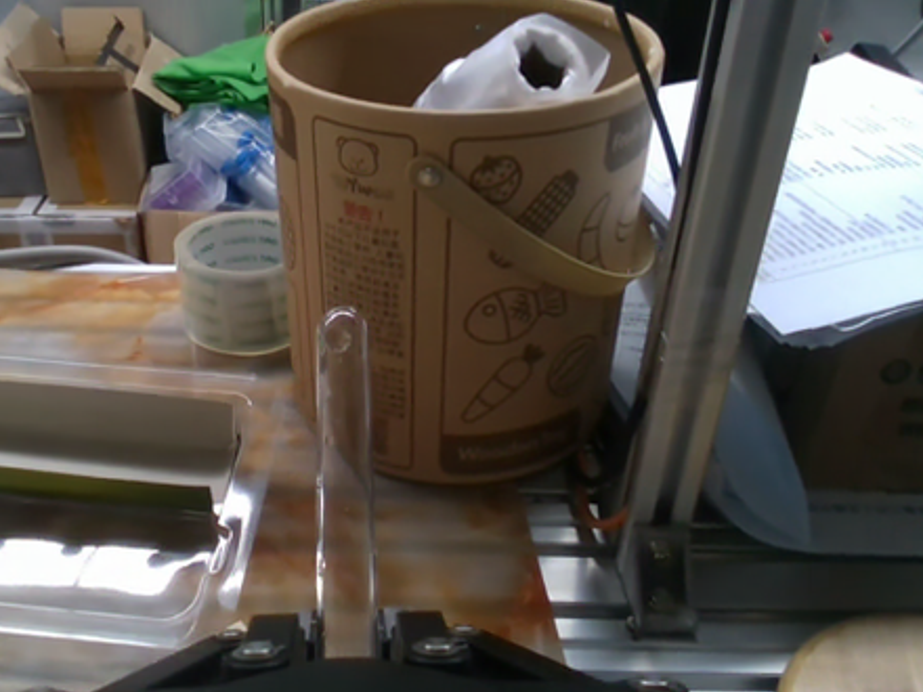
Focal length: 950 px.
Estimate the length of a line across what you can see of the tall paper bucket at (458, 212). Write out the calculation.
Physical size ≈ 18.3 cm
Edges: (286, 250), (639, 219)
Size in pixels = sqrt((639 - 286)^2 + (250 - 219)^2) = 354 px
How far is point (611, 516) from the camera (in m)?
0.488
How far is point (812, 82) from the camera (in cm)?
63.9
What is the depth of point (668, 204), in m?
0.522
